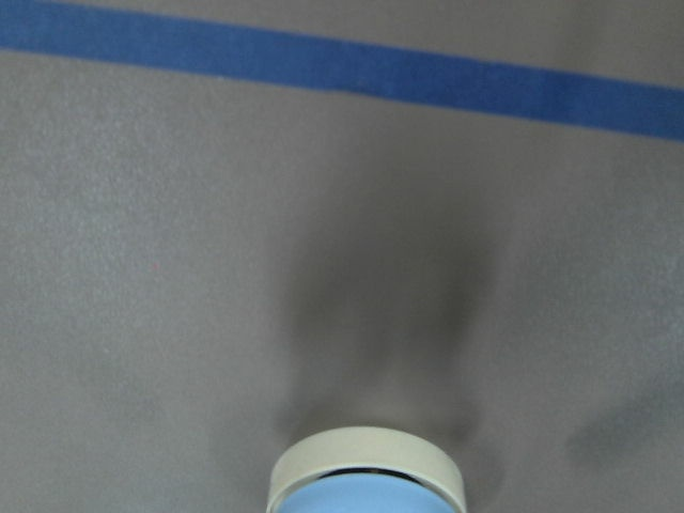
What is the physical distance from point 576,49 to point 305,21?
0.057 m

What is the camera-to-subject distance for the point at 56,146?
12.0 cm

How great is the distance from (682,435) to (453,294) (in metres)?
0.099

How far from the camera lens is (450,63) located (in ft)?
0.346

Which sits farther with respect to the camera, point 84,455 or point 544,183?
point 84,455

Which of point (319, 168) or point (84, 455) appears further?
point (84, 455)

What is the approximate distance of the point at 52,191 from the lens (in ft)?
0.414

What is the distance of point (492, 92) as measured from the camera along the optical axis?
0.108 metres

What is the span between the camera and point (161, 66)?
4.28 inches

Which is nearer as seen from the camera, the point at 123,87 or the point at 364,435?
the point at 123,87

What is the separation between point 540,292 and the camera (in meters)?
0.136

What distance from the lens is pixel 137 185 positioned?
4.87 inches

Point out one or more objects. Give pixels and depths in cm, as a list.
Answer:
- bell (367, 478): 14.2 cm

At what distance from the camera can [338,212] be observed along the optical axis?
125mm

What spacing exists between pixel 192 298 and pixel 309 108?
6.5 centimetres

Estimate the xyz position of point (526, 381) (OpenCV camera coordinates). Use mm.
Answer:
(57, 38, 154)

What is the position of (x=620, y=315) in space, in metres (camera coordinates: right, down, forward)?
(0.078, 0.016, 0.139)

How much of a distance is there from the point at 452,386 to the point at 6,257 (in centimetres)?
13.6
